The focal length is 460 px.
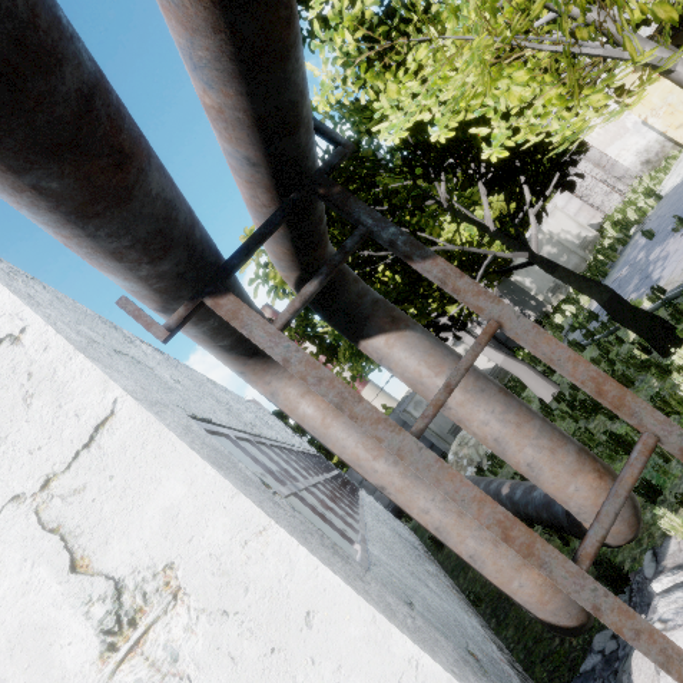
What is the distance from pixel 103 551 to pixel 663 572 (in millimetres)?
5526

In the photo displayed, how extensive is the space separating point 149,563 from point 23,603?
2.87ft

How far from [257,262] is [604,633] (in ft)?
20.9

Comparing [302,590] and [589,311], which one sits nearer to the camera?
[302,590]

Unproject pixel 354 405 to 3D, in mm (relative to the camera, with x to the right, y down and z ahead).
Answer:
(85, 358, 2627)

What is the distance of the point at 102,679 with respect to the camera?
11.4 ft

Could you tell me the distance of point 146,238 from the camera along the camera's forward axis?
2.17 meters

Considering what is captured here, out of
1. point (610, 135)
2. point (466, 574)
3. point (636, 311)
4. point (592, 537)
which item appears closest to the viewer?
point (592, 537)

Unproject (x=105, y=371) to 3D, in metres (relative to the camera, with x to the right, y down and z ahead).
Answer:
(-1.97, 0.24, 4.12)

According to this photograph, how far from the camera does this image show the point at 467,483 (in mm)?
2495

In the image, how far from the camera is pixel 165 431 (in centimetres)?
388

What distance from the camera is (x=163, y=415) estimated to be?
166 inches

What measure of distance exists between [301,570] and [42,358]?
2.73m

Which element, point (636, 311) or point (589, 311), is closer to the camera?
point (636, 311)

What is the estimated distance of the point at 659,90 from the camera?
18488mm

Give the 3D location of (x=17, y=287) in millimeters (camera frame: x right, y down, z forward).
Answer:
(-3056, -539, 4678)

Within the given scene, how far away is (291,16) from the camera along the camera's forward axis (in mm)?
1953

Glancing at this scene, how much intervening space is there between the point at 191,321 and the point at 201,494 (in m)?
1.45

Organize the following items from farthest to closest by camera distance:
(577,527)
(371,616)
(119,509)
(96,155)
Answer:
(577,527)
(119,509)
(371,616)
(96,155)

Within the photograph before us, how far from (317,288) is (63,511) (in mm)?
2680

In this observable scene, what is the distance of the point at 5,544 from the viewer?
3.72m

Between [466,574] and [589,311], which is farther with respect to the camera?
[589,311]

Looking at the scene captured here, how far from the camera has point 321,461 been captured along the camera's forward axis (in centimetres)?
1780
